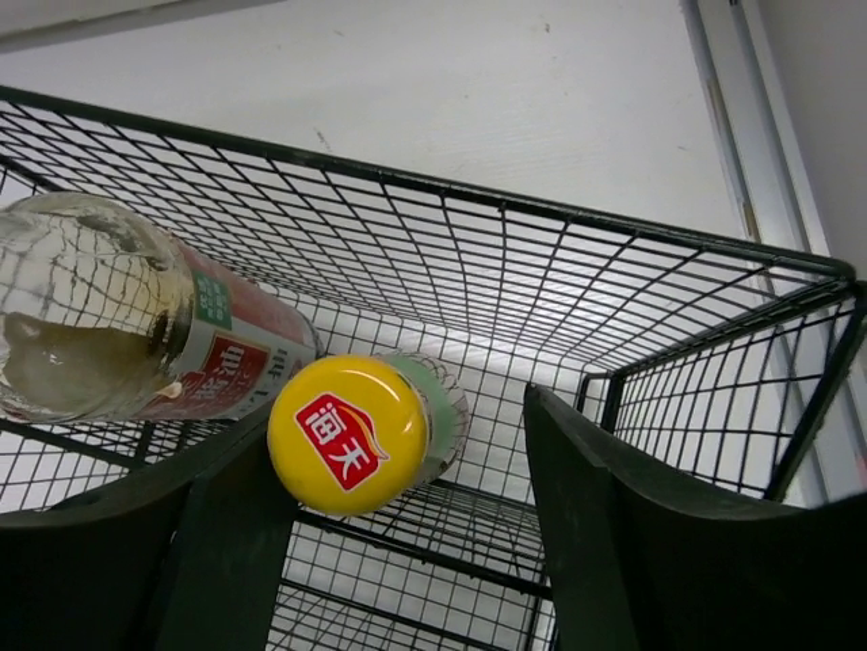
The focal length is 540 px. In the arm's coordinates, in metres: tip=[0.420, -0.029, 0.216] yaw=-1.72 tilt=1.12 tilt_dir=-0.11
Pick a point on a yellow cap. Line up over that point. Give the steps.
Yellow cap: pixel (347, 426)
Going straight down, the gripper lands at: (417, 398)
Gap right in the picture ~ -0.009 m
Gap up in the picture ~ -0.009 m
Picture right, in the arm's axes = (cos(yaw), sin(yaw)) = (cos(-1.72), sin(-1.72)) = (-0.149, -0.989)
Picture up, in the arm's axes = (-sin(yaw), cos(yaw)) = (0.989, -0.149)
Move = gap right * picture right + gap up * picture up = -0.009 * (-0.149, -0.989) + (-0.009) * (0.989, -0.149) = (-0.008, 0.010) m
Target = tip + move = (0.420, -0.029) + (-0.008, 0.010) = (0.412, -0.019) m
Length of the move = sqrt((-0.008)**2 + 0.010**2) = 0.013 m
Lined up before moving (within 0.02 m)? 0.013 < 0.02, so yes
